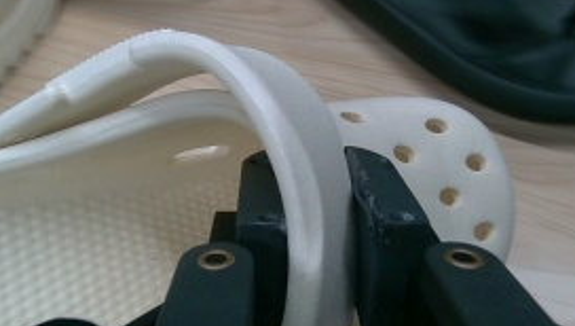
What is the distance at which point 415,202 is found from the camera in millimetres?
83

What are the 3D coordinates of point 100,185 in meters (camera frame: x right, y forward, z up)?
(-0.065, 0.157, -0.008)

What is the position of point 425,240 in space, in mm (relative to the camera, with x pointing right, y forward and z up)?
(23, 76, -13)

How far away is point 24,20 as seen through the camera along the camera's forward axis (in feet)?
1.034

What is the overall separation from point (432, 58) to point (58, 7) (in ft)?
0.892

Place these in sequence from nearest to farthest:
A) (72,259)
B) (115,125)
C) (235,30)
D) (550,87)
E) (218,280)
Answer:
(218,280)
(115,125)
(72,259)
(550,87)
(235,30)

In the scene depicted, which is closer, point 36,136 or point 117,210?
point 36,136

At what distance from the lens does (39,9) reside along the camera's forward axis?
0.324 meters

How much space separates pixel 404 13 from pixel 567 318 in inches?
6.48

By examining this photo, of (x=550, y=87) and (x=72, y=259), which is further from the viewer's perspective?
(x=550, y=87)

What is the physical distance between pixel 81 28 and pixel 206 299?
1.050 feet

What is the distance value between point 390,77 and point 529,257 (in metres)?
0.118

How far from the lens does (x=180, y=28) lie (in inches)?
12.20

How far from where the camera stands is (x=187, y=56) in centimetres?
8.9

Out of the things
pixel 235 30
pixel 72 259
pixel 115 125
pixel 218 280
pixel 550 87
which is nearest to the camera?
pixel 218 280

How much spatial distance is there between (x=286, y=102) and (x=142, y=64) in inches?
1.28

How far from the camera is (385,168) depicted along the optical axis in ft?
0.316

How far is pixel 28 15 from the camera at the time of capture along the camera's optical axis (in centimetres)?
31.8

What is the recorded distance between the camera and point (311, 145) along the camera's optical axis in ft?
0.279

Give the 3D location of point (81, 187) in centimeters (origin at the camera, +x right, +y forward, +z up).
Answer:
(-7.0, 15.4, -0.8)

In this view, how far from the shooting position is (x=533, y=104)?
0.218 metres

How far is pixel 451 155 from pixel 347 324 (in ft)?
0.323

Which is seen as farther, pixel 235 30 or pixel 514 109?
pixel 235 30
